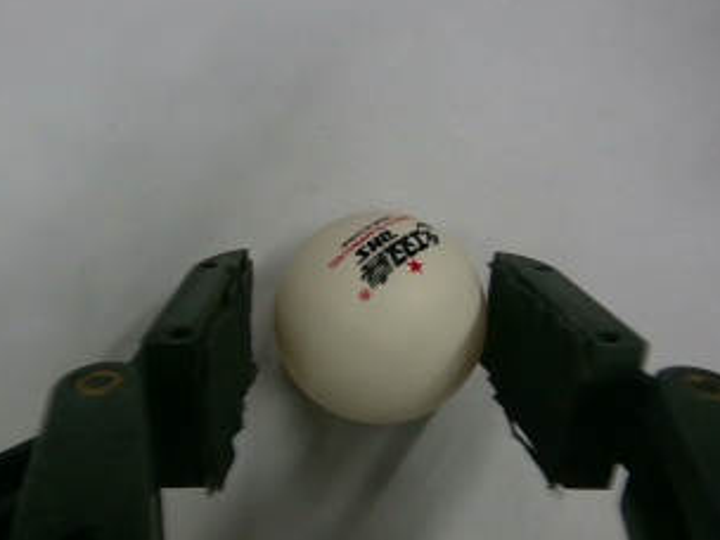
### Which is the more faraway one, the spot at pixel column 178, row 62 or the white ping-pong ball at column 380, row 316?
spot at pixel column 178, row 62

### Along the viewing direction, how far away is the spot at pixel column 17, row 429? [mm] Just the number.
100

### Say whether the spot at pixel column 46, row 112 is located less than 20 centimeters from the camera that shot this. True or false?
true

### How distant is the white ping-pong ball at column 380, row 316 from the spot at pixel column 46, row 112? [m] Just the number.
0.098

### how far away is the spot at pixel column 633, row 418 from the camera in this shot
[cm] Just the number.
7.0

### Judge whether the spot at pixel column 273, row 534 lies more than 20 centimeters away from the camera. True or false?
false

